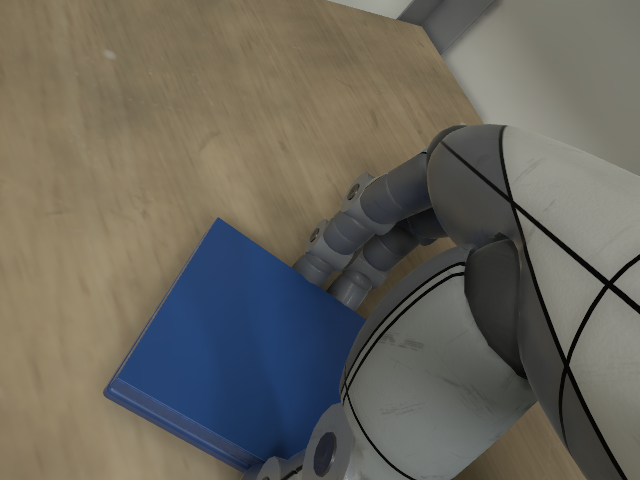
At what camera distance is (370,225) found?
0.183 metres

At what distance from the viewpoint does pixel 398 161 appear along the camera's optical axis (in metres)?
0.328

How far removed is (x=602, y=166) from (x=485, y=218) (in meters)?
0.021

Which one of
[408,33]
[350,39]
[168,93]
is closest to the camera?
[168,93]

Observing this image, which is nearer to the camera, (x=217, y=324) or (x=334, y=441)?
(x=334, y=441)

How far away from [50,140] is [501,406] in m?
0.180

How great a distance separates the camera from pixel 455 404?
8.5 centimetres

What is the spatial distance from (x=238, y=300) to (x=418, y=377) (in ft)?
0.339

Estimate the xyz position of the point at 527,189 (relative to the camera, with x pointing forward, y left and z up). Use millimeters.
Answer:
(89, -36, 9)

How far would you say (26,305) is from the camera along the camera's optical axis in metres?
0.157

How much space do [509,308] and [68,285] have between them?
0.142 meters

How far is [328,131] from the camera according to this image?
0.299 metres

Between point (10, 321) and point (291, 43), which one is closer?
point (10, 321)

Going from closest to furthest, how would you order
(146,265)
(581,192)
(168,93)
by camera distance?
1. (581,192)
2. (146,265)
3. (168,93)

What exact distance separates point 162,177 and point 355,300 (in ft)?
0.311

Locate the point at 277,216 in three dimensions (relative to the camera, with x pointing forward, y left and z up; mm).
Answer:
(239, 20, 11)

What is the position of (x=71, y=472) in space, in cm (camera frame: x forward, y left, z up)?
(14.2, 6.9, -6.5)

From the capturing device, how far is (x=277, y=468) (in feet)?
0.435

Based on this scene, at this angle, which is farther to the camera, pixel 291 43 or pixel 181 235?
pixel 291 43

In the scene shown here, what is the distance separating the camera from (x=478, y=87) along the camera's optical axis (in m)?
0.454

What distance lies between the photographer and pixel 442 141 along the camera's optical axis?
0.131 meters

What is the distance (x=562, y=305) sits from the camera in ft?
0.224

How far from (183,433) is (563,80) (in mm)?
388
